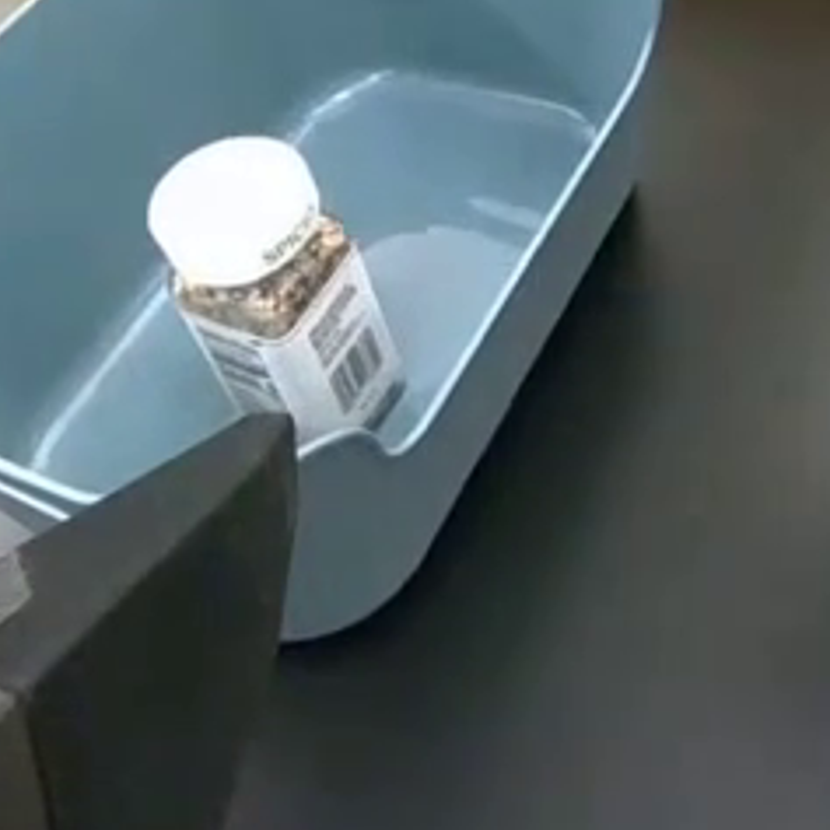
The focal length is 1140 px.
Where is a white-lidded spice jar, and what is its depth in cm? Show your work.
Position in the image: (278, 302)
Edges: (198, 337), (356, 246)
Apparent size = sqrt((356 - 198)**2 + (337 - 246)**2) = 182 px
True size ~ 5.2 cm
Depth = focal length * true size / apparent size = 1140 * 5.2 / 182 = 32.6 cm
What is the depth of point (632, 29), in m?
0.408
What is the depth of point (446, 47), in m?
0.476
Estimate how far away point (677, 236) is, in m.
0.423
